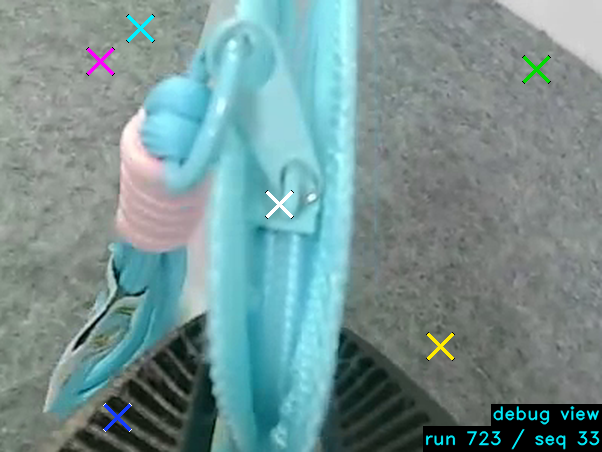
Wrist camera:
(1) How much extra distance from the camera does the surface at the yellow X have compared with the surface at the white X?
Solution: 19.9 cm
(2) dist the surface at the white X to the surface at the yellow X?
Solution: 21.7 cm
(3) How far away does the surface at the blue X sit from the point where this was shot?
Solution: 10.2 cm
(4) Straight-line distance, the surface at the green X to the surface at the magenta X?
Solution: 23.9 cm
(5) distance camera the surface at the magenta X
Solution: 33.2 cm
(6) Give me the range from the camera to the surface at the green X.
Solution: 39.0 cm
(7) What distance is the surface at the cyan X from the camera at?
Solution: 34.5 cm
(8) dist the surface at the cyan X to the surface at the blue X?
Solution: 28.0 cm
